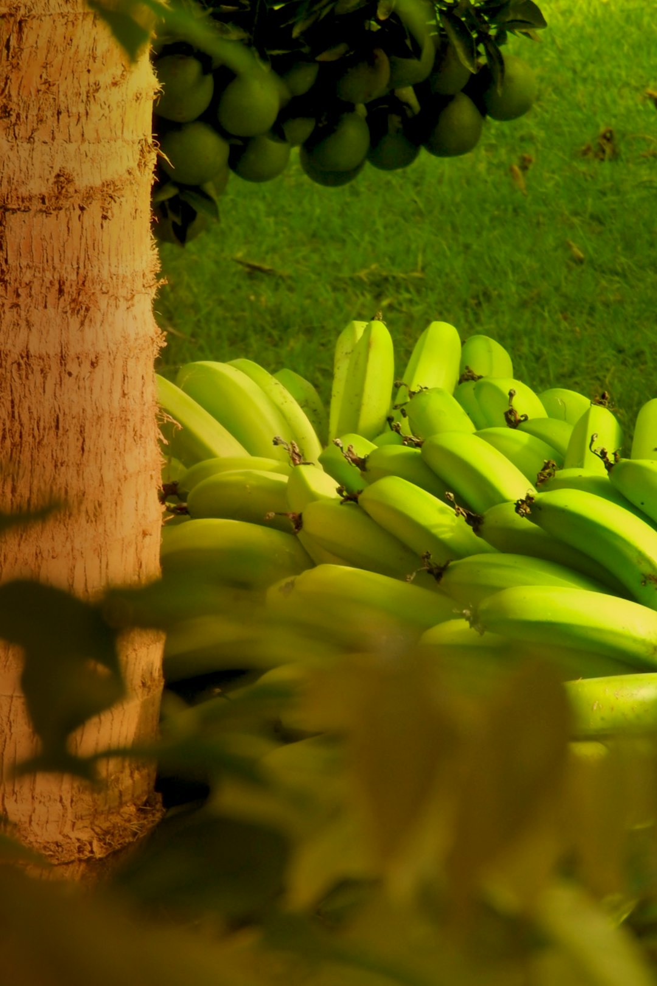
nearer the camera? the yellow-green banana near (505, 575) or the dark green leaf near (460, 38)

yellow-green banana

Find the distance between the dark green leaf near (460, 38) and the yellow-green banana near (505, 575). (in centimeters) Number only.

72

